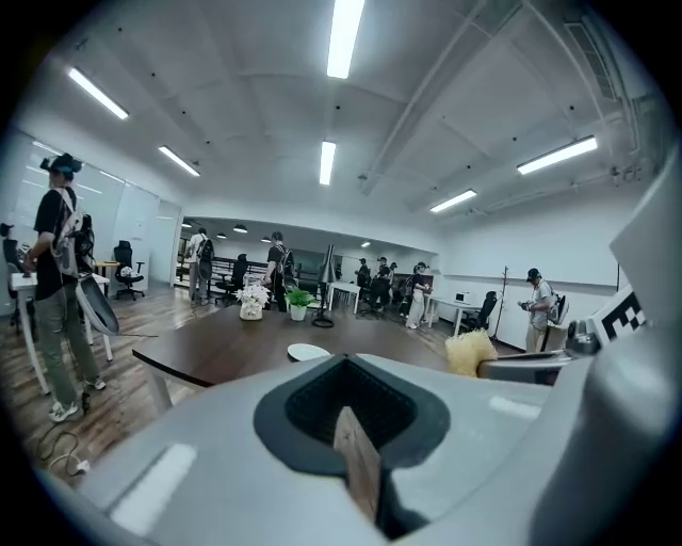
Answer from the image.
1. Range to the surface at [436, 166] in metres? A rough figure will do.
2.6
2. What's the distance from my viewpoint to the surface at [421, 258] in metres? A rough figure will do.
4.9
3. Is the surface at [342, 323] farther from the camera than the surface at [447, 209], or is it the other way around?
surface at [447, 209]
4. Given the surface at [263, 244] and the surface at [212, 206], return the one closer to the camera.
surface at [212, 206]
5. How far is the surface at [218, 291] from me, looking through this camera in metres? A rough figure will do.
3.5
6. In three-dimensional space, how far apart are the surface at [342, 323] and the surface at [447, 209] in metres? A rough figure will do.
4.4
